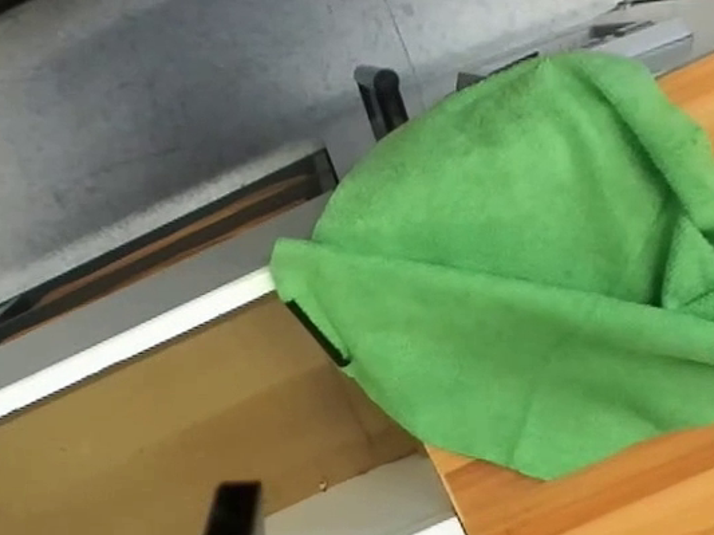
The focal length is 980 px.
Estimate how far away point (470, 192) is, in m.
0.443
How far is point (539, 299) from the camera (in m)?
0.432
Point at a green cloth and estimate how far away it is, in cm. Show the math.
Pixel: (556, 292)
Endpoints: (403, 127), (699, 425)
Apparent size = √((699 − 403)² + (425 − 127)²) = 420 px
Real size ≈ 20.0 cm
Distance = focal length × real size / apparent size = 980 × 20.0 / 420 = 46.7 cm
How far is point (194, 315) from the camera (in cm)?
50.1
